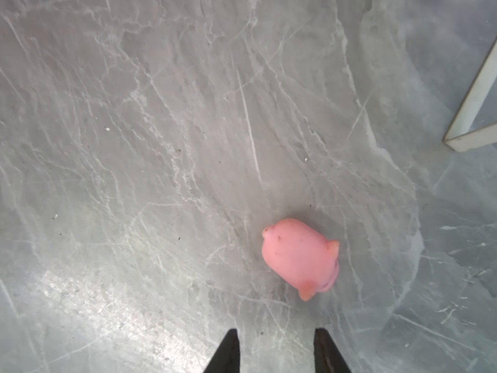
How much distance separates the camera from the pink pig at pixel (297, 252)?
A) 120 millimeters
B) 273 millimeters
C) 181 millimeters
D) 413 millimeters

A

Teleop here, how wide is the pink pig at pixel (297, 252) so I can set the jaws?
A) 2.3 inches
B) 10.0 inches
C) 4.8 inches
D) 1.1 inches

D

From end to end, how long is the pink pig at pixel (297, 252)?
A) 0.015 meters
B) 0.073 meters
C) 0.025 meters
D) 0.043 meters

D

